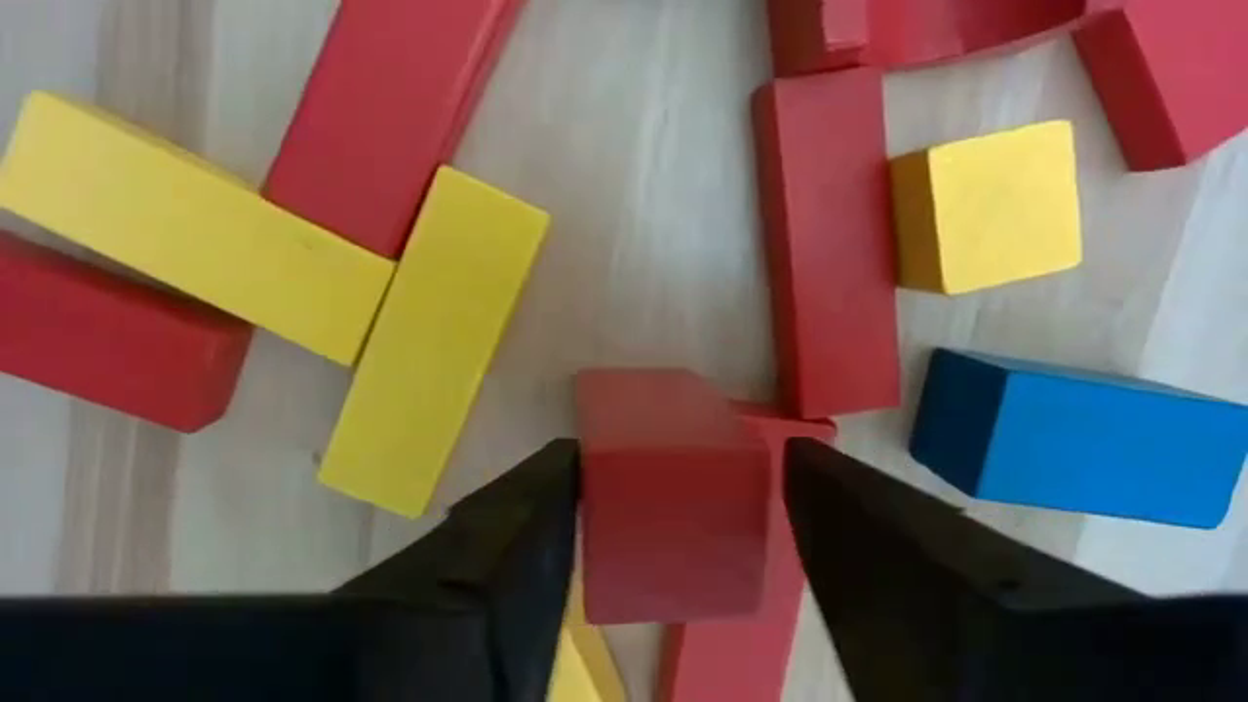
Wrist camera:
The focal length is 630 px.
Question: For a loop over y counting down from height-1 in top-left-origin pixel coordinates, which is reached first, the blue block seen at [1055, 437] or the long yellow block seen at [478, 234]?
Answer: The blue block.

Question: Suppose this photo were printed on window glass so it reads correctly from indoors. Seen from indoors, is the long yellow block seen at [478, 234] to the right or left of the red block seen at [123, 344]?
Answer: Right.

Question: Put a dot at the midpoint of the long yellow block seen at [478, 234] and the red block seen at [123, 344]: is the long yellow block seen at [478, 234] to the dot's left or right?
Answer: Right.

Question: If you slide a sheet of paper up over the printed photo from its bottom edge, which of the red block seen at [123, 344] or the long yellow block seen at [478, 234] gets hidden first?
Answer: The red block.

